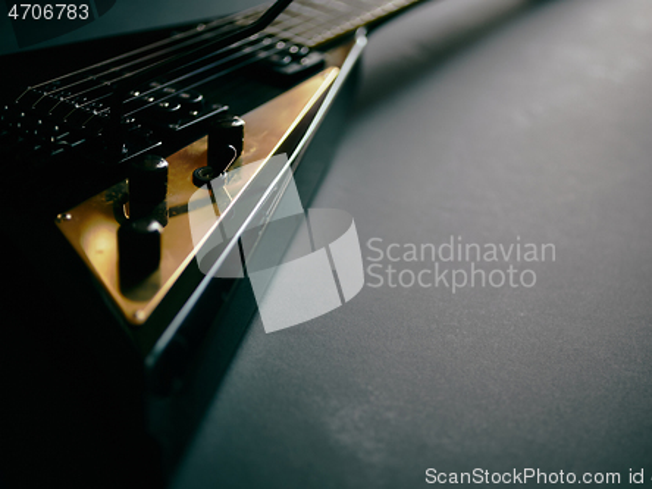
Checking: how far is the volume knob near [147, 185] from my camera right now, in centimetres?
21.4 cm
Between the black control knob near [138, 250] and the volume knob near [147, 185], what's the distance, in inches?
1.2 in
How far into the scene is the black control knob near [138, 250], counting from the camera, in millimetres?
194 mm
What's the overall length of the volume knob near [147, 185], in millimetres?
21 mm
